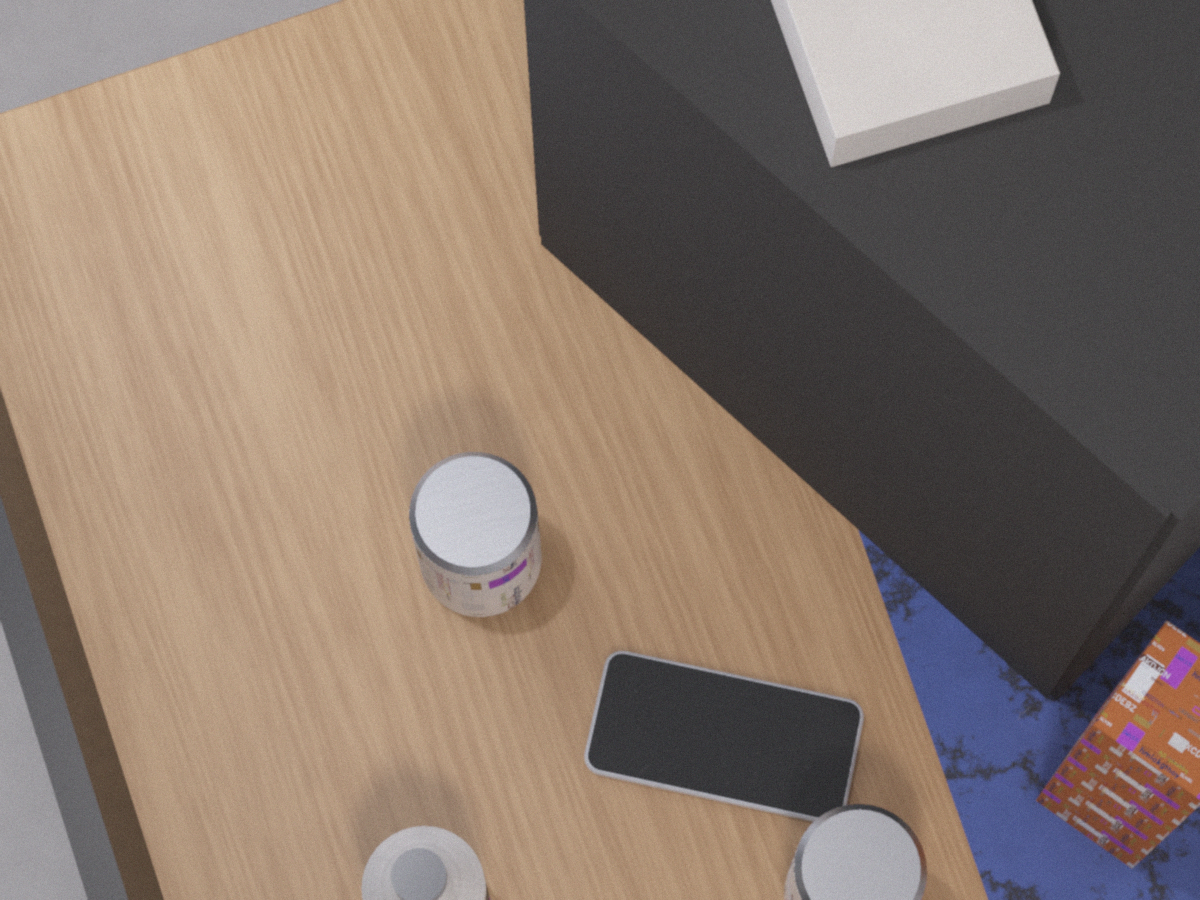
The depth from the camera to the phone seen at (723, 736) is 181 cm.
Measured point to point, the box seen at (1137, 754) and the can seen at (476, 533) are 40 cm apart.
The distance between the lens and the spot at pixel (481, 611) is 182 cm.
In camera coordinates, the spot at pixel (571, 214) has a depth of 180 cm.
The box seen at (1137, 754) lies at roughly 158 cm from the camera.
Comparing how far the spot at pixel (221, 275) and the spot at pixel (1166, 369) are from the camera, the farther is the spot at pixel (221, 275).
